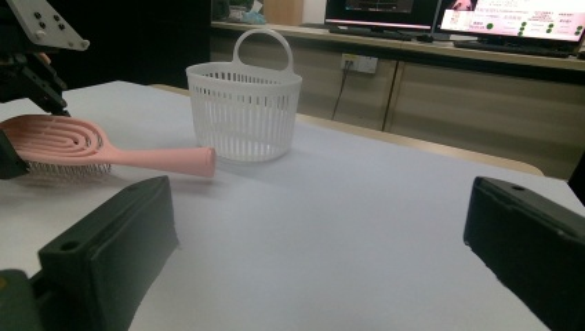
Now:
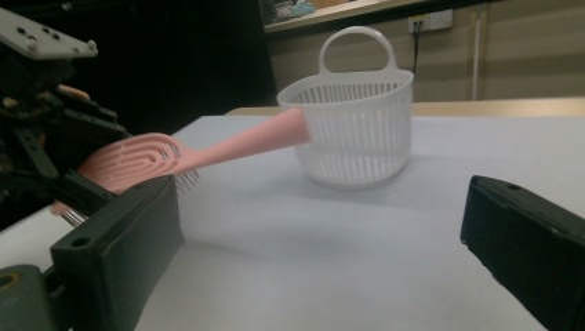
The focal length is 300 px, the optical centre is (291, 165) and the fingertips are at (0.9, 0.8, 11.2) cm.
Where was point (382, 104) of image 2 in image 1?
[269, 93]
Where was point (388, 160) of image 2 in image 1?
[267, 145]
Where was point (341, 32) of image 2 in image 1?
[256, 30]
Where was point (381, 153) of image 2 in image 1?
[263, 138]
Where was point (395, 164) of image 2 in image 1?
[273, 150]
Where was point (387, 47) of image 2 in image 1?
[289, 53]
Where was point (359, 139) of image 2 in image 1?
[246, 120]
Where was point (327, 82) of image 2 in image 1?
[237, 70]
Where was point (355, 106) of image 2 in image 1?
[245, 88]
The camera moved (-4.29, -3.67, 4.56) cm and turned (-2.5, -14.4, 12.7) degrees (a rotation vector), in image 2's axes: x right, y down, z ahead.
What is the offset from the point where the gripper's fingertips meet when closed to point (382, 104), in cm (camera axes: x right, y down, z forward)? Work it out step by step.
Same point in image 1: (269, 93)
Lens distortion: small
With the camera's turn undone = (269, 93) rotated by (2.5, 14.4, -12.7) degrees = (327, 77)
Parallax in x = 327 − 382 = -55 px
Pixels from centre = 327 − 291 = 36 px
Depth = (focal length × move right − pixels from centre × move ahead) ÷ parallax = (300 × (-4.29) − 36 × 4.56) ÷ (-55) = (-1287 − 164.16) ÷ (-55) = -1451.16 ÷ (-55) = 26.4 cm
Right of the camera ≈ 8.1 cm
Down from the camera ≈ -5.5 cm
From the fingertips = (right, down, depth) − fingertips = (8.1, -5.5, 26.4) − (0.9, 0.8, 11.2) = (7.2, -6.3, 15.2) cm
Between the fingers? no
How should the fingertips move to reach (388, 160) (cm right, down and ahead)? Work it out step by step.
Same point in image 1: (267, 145)
Lens distortion: small
With the camera's turn undone = (267, 145) rotated by (2.5, 14.4, -12.7) degrees = (337, 129)
Parallax in x = 337 − 388 = -51 px
Pixels from centre = 337 − 291 = 46 px
Depth = (focal length × move right − pixels from centre × move ahead) ÷ parallax = (300 × (-4.29) − 46 × 4.56) ÷ (-51) = (-1287 − 209.76) ÷ (-51) = -1496.76 ÷ (-51) = 29.3 cm
Right of the camera = (x − centre x) × depth ÷ focal length = (388 − 291) × 29.3 ÷ 300 = 9.5 cm
Down from the camera = (y − centre y) × depth ÷ focal length = (160 − 165) × 29.3 ÷ 300 = -0.5 cm
From the fingertips = (right, down, depth) − fingertips = (9.5, -0.5, 29.3) − (0.9, 0.8, 11.2) = (8.6, -1.3, 18.1) cm
Between the fingers? no
